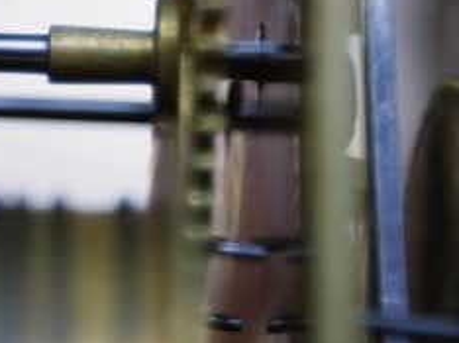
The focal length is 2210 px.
Please tell me the depth of the brass cylinder at [101, 55] as seen from the camera. Reply in plain English.
Somewhere near 9.1 inches.
What would you say the width of the brass cylinder at [101, 55] is? Reply in plain English.
roughly 0.2 inches
Need the brass cylinder at [101, 55]'s length. Reply in plain English.
I'd say 0.4 inches.
